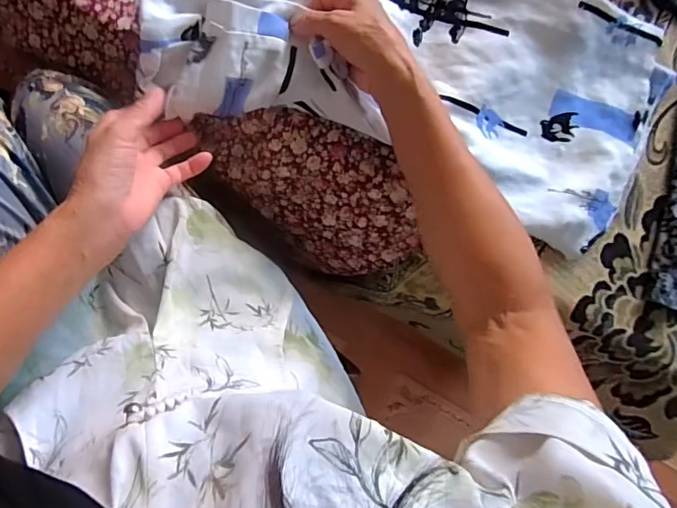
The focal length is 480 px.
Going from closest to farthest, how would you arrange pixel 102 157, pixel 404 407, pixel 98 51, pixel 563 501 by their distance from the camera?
1. pixel 563 501
2. pixel 102 157
3. pixel 98 51
4. pixel 404 407

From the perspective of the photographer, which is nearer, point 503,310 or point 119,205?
point 119,205

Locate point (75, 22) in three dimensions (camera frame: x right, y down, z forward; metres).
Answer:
(-0.242, -0.213, 0.399)

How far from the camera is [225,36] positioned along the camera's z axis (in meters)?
0.390

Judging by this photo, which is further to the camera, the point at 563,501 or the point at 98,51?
the point at 98,51

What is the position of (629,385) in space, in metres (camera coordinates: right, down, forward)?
(0.331, 0.147, 0.636)

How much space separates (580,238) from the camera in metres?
0.551

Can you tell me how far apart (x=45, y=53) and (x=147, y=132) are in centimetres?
14.0

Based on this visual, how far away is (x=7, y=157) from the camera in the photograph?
1.200ft

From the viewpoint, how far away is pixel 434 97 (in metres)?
0.391

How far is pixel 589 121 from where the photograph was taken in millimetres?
541

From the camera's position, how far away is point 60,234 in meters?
0.308

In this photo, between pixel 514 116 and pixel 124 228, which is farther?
pixel 514 116

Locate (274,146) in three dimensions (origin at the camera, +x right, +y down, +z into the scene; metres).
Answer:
(-0.063, -0.106, 0.461)

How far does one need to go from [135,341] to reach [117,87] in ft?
0.818

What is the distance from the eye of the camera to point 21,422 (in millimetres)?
335

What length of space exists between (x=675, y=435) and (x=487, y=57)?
1.702 ft

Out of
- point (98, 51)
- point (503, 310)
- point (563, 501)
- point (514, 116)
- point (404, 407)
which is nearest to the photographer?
point (563, 501)

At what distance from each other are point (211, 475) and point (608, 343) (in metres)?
0.510

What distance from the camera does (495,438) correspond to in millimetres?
285

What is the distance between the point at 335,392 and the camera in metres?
0.446

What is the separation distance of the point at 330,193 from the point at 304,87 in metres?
0.113

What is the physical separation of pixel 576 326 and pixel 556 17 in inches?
12.90
